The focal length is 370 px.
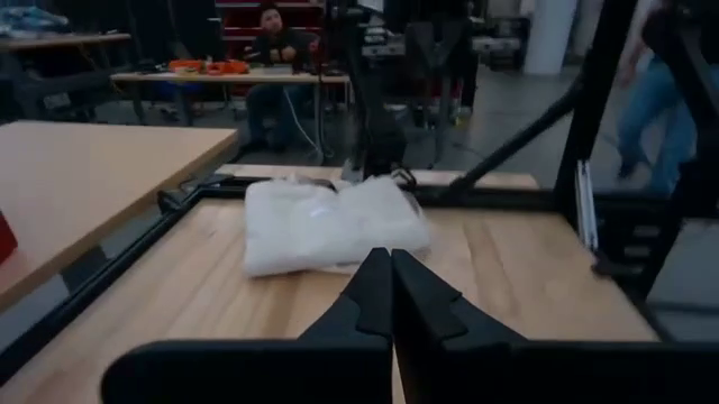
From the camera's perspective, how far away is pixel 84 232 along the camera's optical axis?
1.924ft

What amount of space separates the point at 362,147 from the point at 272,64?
9.971 ft

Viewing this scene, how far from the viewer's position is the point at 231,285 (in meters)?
0.544

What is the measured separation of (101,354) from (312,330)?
1.635 ft

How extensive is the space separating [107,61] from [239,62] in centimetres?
122.9

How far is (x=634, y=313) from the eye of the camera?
0.504 m

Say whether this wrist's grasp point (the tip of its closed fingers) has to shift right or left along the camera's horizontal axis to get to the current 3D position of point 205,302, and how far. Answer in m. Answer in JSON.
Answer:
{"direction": "left", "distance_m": 0.232}

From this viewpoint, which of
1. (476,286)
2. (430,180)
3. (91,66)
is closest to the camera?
(476,286)

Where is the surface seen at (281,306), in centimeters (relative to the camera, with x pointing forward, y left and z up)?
(50.6, 11.3, -14.1)

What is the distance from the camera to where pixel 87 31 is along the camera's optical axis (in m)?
3.341

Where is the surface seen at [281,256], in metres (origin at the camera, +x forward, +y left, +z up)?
(0.553, 0.123, -0.077)

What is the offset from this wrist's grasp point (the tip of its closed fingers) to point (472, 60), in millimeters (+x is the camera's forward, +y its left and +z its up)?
(298, -114, 183)

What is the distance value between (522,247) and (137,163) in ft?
2.856

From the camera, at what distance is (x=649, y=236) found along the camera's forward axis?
0.735 meters

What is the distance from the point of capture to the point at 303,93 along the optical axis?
3309mm

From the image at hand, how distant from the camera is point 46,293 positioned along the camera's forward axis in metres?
0.495

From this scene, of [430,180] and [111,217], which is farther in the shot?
[430,180]

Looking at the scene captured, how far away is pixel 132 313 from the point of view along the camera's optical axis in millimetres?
488

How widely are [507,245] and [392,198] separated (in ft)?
0.733

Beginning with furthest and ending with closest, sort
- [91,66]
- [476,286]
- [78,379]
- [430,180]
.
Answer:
[91,66]
[430,180]
[476,286]
[78,379]

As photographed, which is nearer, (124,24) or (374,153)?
(374,153)

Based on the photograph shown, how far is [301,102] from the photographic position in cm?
333.9

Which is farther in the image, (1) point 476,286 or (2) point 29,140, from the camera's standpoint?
(2) point 29,140

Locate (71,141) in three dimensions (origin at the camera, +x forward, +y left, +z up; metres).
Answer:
(1.000, 0.809, 0.177)

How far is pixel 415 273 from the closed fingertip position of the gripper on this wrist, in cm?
2.2

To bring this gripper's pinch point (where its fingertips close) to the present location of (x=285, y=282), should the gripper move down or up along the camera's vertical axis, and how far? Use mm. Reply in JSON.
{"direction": "down", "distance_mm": 98}
